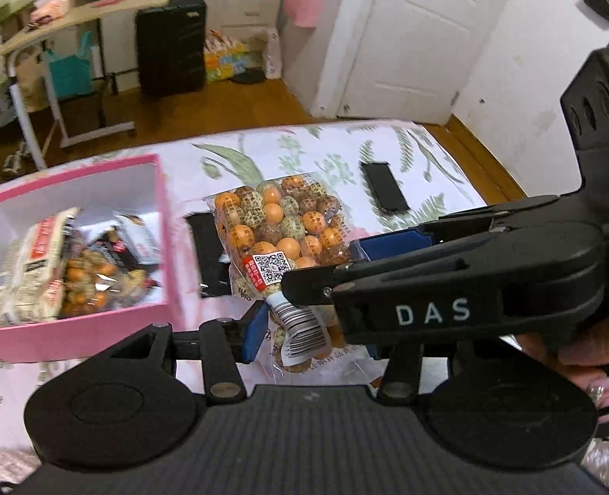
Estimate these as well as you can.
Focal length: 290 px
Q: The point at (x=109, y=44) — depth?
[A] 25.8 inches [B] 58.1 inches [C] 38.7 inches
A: [C] 38.7 inches
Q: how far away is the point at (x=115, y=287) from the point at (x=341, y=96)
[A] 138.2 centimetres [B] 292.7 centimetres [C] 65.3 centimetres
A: [A] 138.2 centimetres
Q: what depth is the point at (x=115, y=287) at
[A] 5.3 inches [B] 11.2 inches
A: [B] 11.2 inches
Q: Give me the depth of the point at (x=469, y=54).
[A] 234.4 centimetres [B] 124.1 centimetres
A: [B] 124.1 centimetres
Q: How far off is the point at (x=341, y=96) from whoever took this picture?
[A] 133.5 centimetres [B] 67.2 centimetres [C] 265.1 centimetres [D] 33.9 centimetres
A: [A] 133.5 centimetres
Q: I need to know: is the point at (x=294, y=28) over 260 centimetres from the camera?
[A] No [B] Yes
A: [A] No
